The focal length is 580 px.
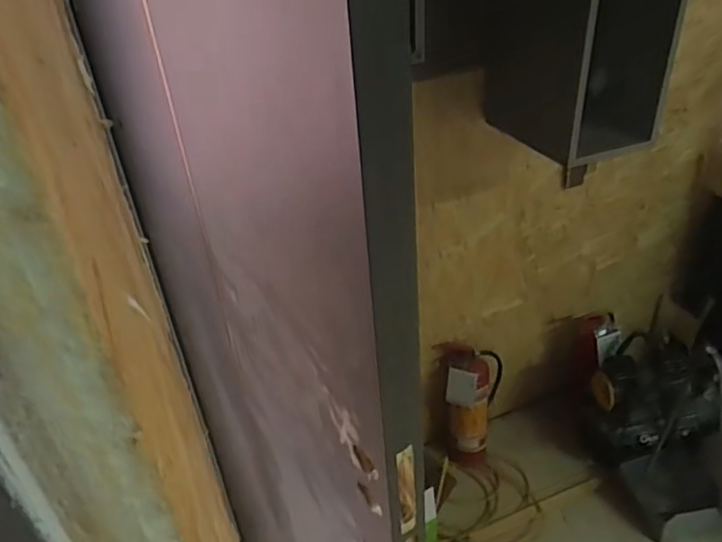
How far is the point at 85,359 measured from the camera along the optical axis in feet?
0.389

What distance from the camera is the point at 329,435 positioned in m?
0.633

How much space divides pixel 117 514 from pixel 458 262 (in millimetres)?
1535

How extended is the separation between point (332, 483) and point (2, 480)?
619 mm

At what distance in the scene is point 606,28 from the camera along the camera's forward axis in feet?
4.112

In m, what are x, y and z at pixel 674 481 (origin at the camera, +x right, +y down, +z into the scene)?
(0.883, 0.593, 1.633)

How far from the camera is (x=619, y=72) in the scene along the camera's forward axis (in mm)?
1252

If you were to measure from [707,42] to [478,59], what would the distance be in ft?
2.123

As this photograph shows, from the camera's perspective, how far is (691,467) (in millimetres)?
1656

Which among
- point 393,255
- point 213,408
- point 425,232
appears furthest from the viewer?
point 425,232

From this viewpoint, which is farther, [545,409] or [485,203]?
[545,409]

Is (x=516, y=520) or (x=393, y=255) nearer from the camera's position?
(x=393, y=255)

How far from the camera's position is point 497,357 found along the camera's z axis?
184.3 cm

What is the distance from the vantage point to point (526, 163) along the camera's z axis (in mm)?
1547

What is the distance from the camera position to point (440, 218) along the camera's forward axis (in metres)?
1.540

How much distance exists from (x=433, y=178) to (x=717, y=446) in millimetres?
1090

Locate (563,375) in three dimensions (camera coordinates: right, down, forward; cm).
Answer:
(65.2, 33.5, 186.4)

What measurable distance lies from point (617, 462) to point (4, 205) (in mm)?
1910

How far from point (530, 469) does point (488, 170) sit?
94.3 cm

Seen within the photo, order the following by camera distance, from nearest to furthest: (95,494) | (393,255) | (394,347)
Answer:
(95,494) < (393,255) < (394,347)

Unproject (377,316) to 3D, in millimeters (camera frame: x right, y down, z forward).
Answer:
(12, 34, 438)

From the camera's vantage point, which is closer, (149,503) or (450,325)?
(149,503)

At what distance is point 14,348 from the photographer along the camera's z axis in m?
0.112
